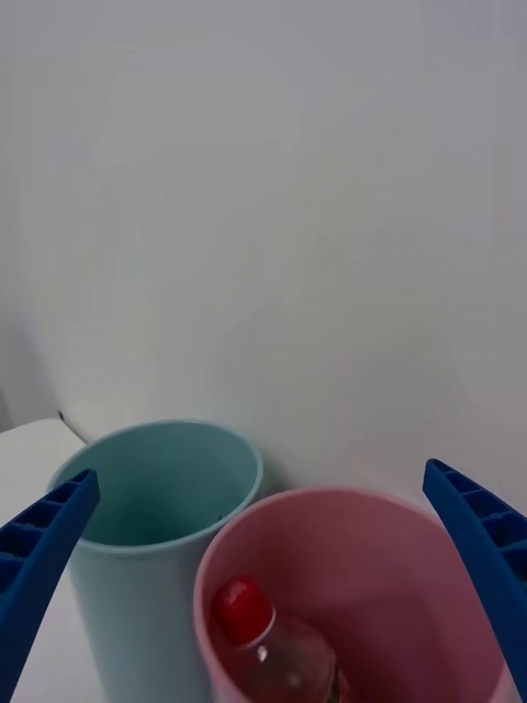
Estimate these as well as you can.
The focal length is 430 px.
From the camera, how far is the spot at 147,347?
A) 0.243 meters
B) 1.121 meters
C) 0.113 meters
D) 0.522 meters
D

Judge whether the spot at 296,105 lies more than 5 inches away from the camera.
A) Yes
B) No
A

